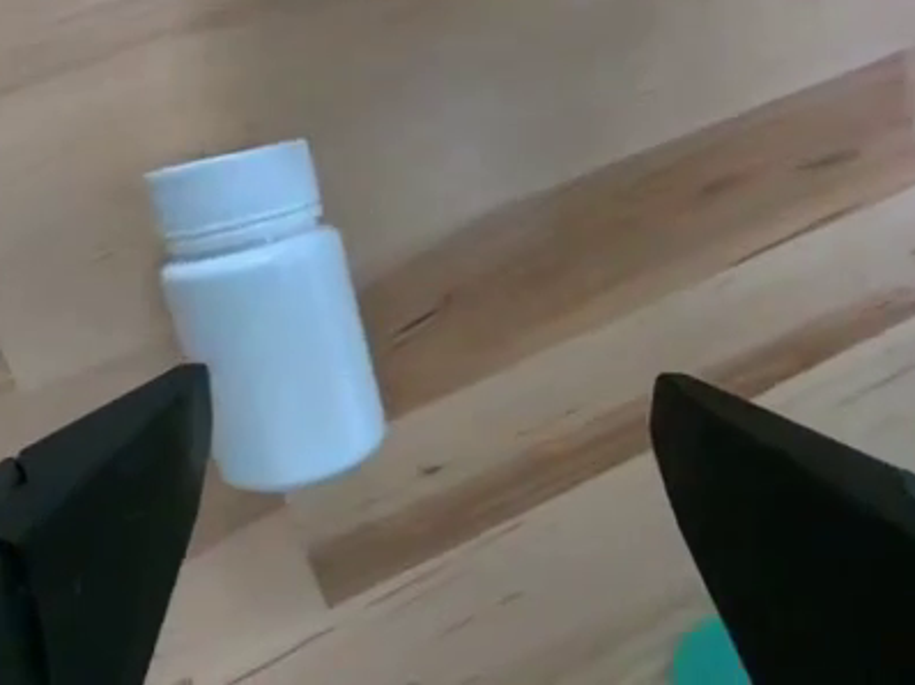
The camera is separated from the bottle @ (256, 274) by 149mm.
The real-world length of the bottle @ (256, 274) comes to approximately 70mm.
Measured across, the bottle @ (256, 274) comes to 38mm.
